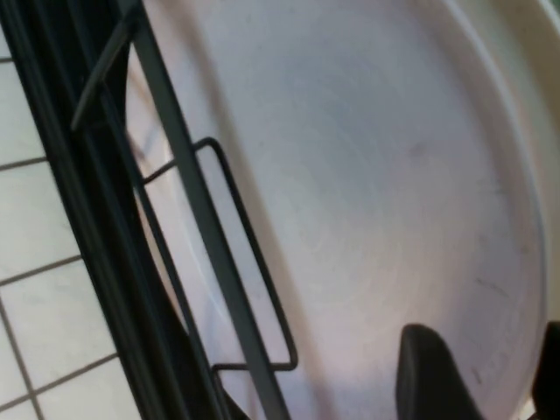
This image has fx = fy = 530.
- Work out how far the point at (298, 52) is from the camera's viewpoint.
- 18.3 cm
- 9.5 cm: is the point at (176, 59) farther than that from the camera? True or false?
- true
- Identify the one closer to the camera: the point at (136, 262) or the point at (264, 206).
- the point at (264, 206)
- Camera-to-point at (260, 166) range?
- 21.1 cm
